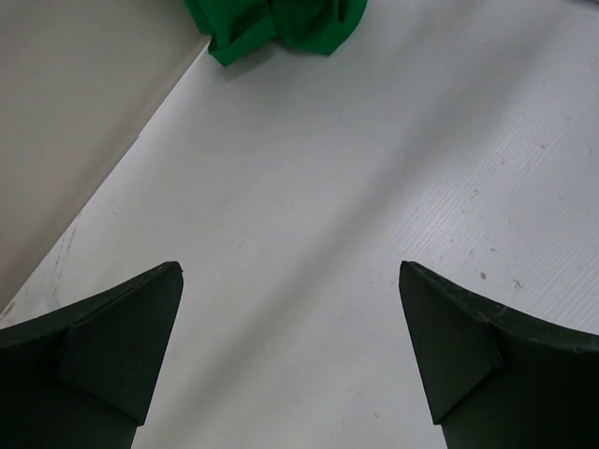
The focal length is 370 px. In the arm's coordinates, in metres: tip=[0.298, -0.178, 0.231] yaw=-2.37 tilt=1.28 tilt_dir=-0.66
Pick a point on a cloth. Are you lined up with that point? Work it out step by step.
Cloth: at (311, 25)
Spot straight below the gripper: (392, 323)
Offset right in the picture ~ -0.056 m
Offset up in the picture ~ 0.349 m
Picture right, in the arm's axes = (cos(yaw), sin(yaw)) = (cos(-2.37), sin(-2.37)) = (-0.717, -0.697)
Picture up, in the arm's axes = (-sin(yaw), cos(yaw)) = (0.697, -0.717)
Move = offset right * picture right + offset up * picture up = -0.056 * (-0.717, -0.697) + 0.349 * (0.697, -0.717) = (0.283, -0.211) m
New position = tip + move = (0.298, -0.178) + (0.283, -0.211) = (0.581, -0.389) m
Distance to move = sqrt(0.283**2 + (-0.211)**2) = 0.353 m
Lined up (within 0.02 m)? 0.353 >= 0.02, so no
